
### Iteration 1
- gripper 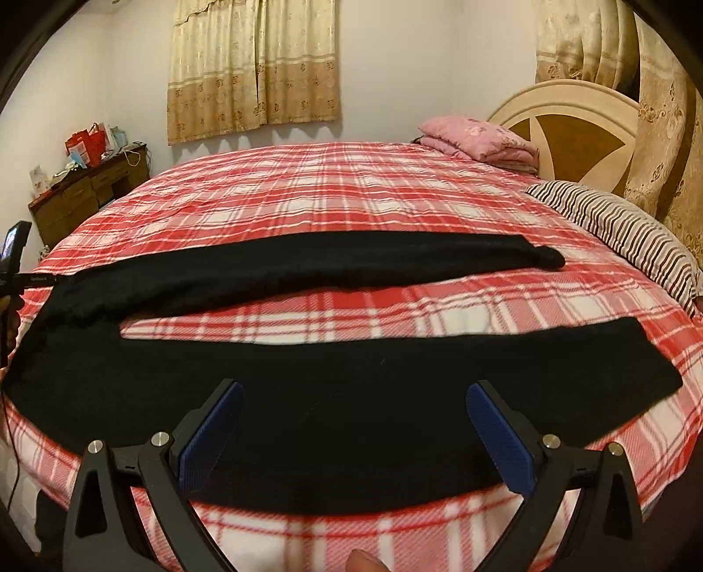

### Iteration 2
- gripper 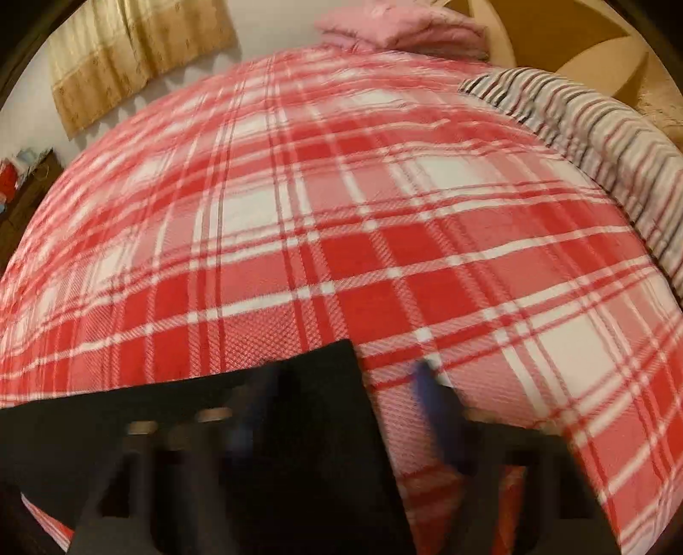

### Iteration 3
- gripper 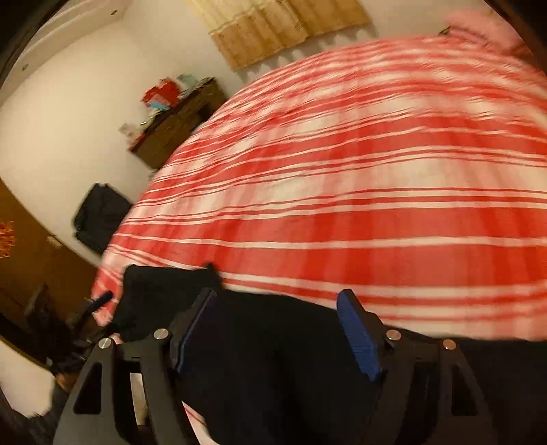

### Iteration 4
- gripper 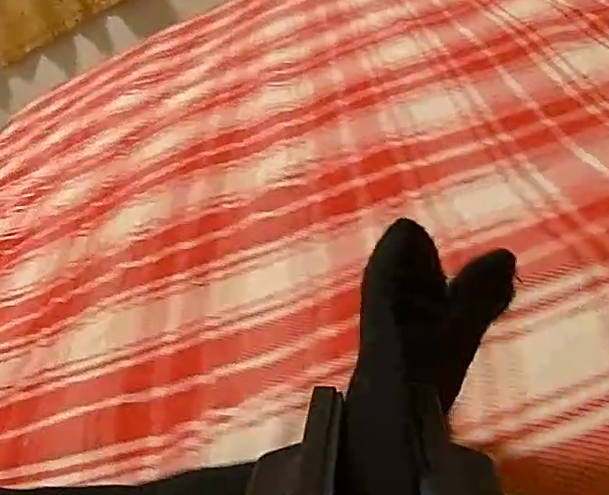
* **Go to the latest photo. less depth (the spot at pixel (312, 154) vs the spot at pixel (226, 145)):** the spot at pixel (312, 154)
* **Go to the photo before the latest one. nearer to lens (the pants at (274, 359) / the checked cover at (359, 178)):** the pants
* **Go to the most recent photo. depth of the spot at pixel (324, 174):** 50.8 cm
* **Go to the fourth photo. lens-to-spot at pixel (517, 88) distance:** 48.9 cm
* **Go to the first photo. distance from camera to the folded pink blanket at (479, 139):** 90.7 cm
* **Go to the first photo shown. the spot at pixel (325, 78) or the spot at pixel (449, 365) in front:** the spot at pixel (449, 365)
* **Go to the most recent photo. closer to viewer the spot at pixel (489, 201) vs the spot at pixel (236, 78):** the spot at pixel (489, 201)
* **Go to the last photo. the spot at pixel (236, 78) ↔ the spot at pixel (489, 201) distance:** 55.5 cm
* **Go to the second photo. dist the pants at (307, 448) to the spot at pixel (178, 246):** 17.3 cm
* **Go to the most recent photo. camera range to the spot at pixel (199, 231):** 52.3 cm
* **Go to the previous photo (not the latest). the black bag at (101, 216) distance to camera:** 148.0 cm
